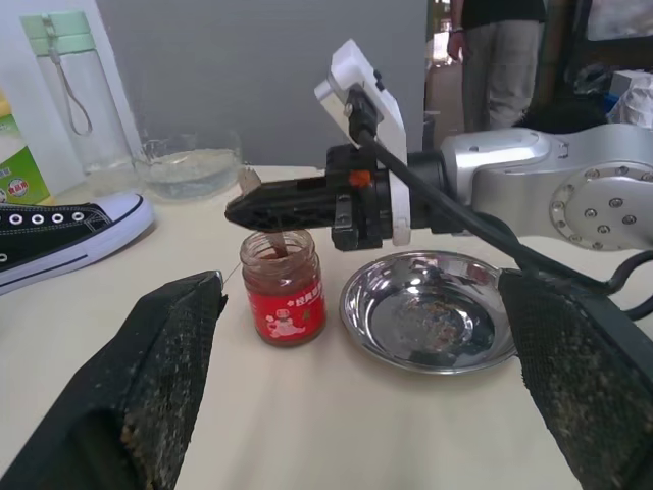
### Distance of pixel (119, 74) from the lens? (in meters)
0.725 m.

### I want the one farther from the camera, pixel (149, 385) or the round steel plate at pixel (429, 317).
The round steel plate at pixel (429, 317).

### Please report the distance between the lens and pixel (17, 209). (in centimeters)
41.5 cm.

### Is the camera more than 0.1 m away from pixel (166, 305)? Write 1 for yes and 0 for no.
0

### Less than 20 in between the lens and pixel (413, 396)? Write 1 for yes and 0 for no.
1

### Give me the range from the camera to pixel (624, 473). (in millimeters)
59 mm.

